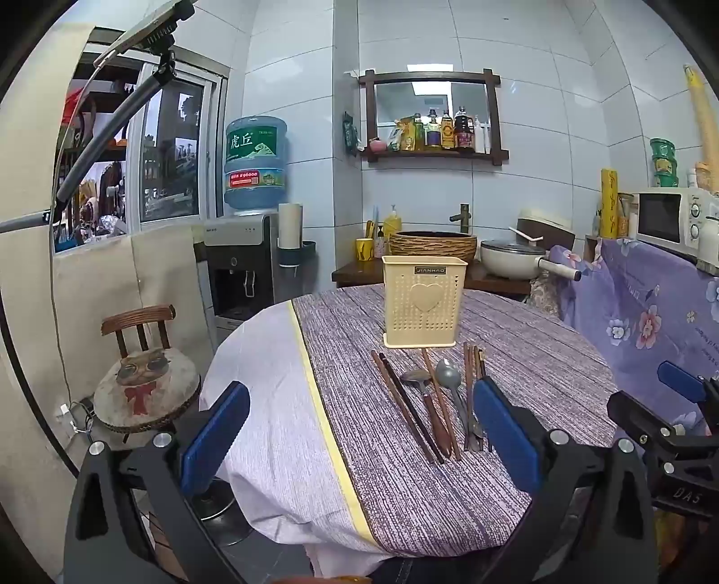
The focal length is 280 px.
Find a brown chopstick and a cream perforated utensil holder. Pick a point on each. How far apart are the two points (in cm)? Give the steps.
Brown chopstick: at (438, 390), depth ≈ 35.5 cm
Cream perforated utensil holder: at (423, 286), depth ≈ 44.9 cm
Gap in the image plane ≈ 14.6 cm
Depth gap = 44.9 - 35.5 = 9.4 cm
Distance = √(gap in the image plane² + depth gap²) = √(14.6² + 9.4²) = 17.4 cm
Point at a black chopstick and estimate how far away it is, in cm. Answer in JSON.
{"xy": [393, 376], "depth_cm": 39.6}
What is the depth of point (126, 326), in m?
0.594
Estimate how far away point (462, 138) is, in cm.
109.1
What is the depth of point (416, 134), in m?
1.178
